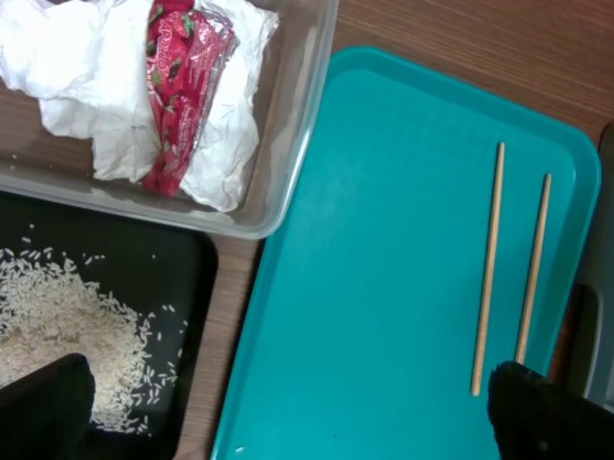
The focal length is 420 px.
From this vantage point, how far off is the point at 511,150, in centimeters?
around 39.8 centimeters
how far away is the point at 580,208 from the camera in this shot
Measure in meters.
around 0.416 meters
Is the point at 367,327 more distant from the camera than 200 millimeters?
yes
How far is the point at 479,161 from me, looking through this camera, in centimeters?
around 39.1 centimeters
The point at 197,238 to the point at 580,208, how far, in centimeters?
around 36.8 centimeters
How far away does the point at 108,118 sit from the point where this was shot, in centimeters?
around 29.1 centimeters
